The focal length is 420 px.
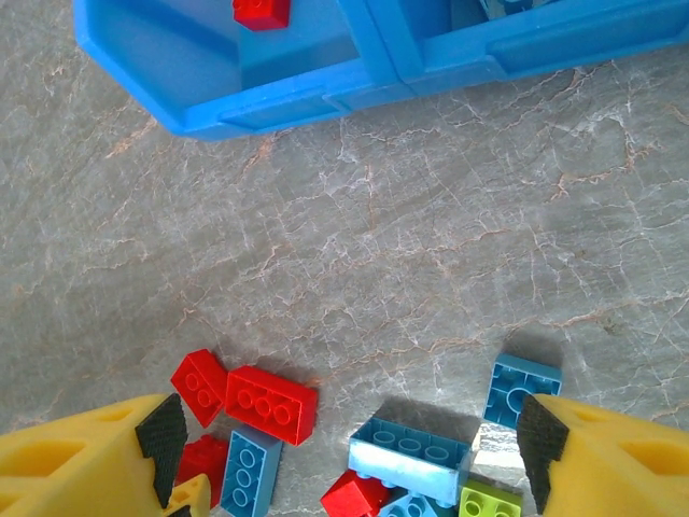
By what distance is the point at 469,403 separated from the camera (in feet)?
0.79

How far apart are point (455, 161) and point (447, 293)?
0.249 ft

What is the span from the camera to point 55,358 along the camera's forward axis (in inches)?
17.44

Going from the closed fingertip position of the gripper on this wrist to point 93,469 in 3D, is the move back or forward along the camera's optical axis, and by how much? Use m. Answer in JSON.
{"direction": "back", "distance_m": 0.031}

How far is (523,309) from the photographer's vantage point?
22.5 centimetres

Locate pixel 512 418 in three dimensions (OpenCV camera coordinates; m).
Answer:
(0.083, 0.083, 0.211)

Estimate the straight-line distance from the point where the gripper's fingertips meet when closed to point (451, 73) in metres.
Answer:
0.16

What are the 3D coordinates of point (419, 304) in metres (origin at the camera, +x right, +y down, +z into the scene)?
(0.042, 0.030, 0.253)

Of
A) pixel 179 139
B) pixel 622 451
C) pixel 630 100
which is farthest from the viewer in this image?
pixel 179 139

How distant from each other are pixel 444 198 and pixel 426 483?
0.16 metres

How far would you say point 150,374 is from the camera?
37.2cm

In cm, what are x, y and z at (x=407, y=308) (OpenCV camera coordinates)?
(3.6, 3.3, 25.6)

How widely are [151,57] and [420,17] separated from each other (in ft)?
0.51

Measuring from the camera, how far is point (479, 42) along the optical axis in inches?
6.91

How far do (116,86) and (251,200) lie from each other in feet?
0.62

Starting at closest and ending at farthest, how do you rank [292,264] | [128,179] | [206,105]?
[206,105] → [292,264] → [128,179]

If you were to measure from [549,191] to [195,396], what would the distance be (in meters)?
0.28

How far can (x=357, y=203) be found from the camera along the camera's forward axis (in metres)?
0.27

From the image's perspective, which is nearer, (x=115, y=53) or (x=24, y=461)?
(x=24, y=461)

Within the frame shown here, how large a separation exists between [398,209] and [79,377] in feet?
1.25

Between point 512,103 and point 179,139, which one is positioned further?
point 179,139

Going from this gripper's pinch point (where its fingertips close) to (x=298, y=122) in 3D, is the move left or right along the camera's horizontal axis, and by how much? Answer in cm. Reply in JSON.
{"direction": "left", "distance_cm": 3.1}

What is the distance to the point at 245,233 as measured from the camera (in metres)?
0.31

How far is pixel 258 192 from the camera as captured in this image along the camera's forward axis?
0.30 meters

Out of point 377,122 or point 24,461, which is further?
point 377,122

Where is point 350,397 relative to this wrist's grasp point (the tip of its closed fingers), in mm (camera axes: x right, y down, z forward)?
(1, 59, 184)

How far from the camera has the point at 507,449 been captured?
233mm
